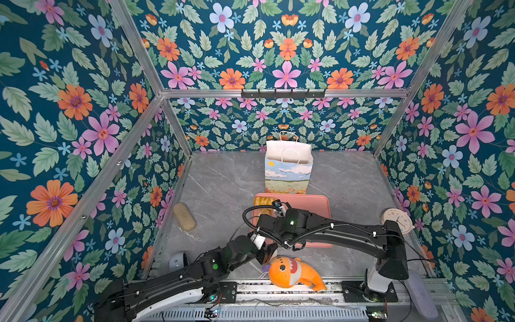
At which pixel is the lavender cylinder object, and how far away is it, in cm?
(425, 303), 70.3 cm
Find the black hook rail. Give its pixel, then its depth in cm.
(244, 95), 93.6 cm
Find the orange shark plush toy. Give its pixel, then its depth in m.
(284, 271), 0.718 m
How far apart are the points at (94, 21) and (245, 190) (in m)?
0.84
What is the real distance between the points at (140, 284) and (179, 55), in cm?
84.0
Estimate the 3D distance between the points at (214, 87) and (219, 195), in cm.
53.9
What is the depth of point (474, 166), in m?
0.67
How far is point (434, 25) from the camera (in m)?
0.75
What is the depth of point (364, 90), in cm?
95.2
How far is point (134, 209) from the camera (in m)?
0.82
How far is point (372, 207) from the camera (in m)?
0.99
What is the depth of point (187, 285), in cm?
52.8
